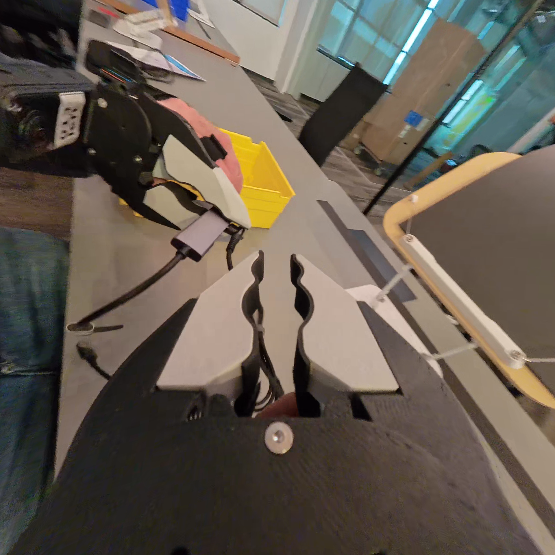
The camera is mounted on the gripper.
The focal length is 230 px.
- How much more depth does the grey table at (240, 107) have than the loose plug at (87, 355)? Tell me briefly.
- Approximately 29.0 inches.
- depth of the yellow bin at (261, 180)
Tell me briefly.
- Close to 22.3 inches.
- Of the spot at pixel (551, 315) and the spot at pixel (9, 506), which one is farther from the camera? Tell me briefly.
- I'd go with the spot at pixel (551, 315).
- Compare the depth of the spot at pixel (398, 70) and the spot at pixel (44, 168); which is closer to the camera? Tell me briefly.
- The spot at pixel (44, 168) is the nearer one.
- Distance of the spot at pixel (51, 250) from the lens? Tell me briefly.
- Somewhere near 13.4 inches.
- Does the spot at pixel (244, 396) lie beyond 6 inches of the camera?
- Yes.
- Is the spot at pixel (344, 294) less than 3 inches away from where the picture was taken?
- No.
- distance the loose plug at (87, 355) and the spot at pixel (44, 168)
Tell me briefly.
- ~8.1 inches
